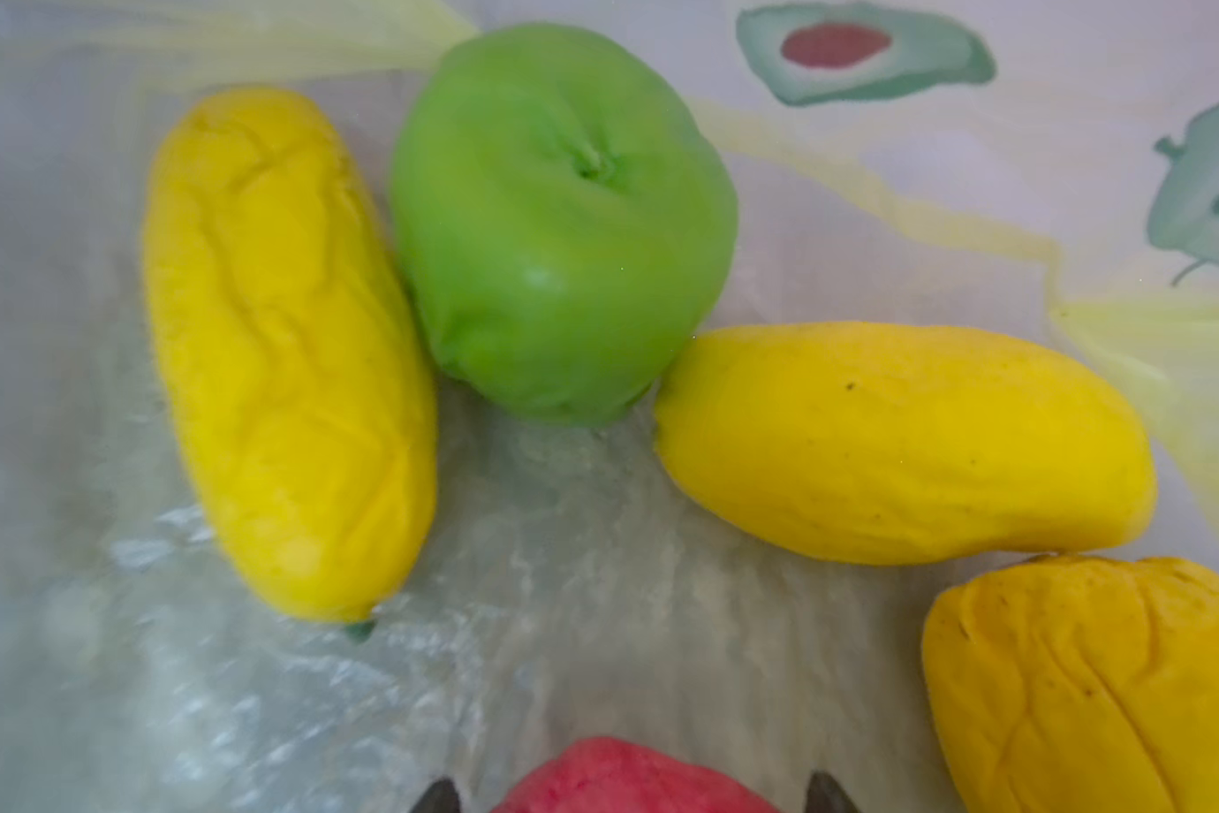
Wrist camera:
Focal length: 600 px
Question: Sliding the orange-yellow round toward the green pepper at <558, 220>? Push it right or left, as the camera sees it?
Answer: Left.

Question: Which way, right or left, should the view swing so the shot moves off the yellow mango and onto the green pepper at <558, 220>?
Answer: Left.

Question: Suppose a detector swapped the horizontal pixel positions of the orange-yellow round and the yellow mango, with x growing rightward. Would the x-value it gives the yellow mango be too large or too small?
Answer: Too large.

